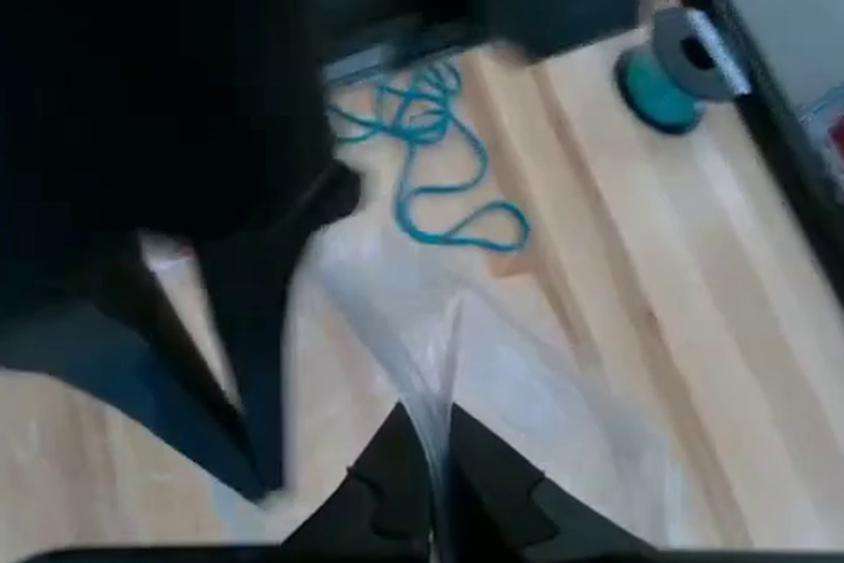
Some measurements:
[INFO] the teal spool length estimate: 64 mm
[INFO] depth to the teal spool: 353 mm
